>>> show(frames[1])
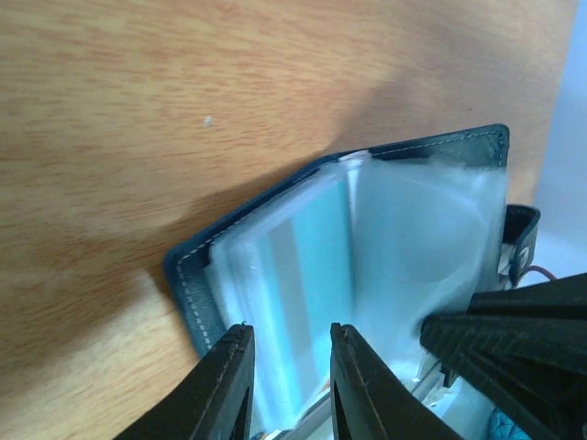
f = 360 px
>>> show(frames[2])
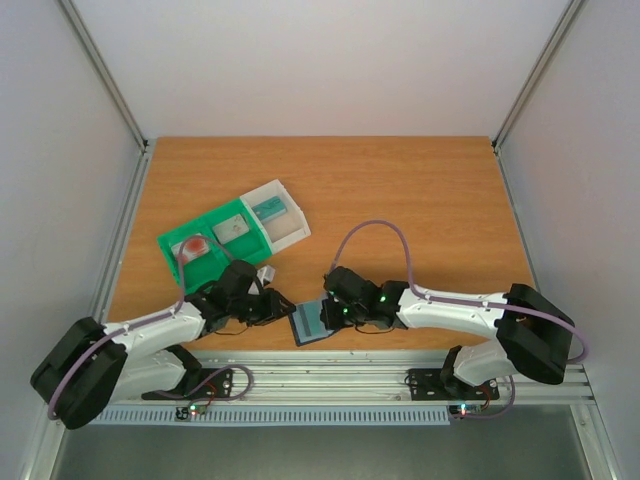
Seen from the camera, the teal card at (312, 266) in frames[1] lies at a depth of 136 millimetres.
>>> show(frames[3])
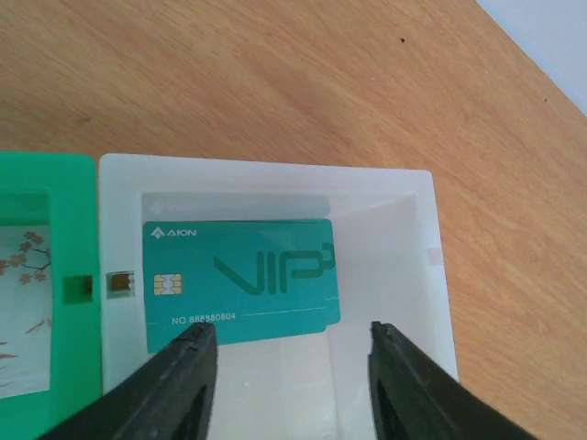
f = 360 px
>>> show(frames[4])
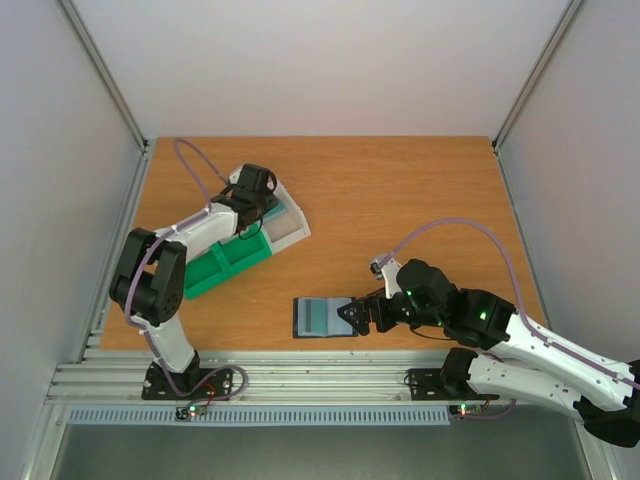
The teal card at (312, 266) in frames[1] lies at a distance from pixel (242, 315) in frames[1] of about 33 millimetres.
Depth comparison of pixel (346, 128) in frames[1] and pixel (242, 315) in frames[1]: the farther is pixel (346, 128) in frames[1].
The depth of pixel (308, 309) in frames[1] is 138 millimetres.
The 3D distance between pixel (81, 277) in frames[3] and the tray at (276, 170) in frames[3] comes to 63 millimetres.
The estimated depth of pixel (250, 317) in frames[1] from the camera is 119 millimetres.
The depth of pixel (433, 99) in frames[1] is 220 millimetres.
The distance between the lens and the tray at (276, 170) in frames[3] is 118 millimetres.
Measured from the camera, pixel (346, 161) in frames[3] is 227 millimetres away.
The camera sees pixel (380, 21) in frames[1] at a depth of 162 millimetres.
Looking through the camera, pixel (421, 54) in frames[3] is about 271 millimetres away.
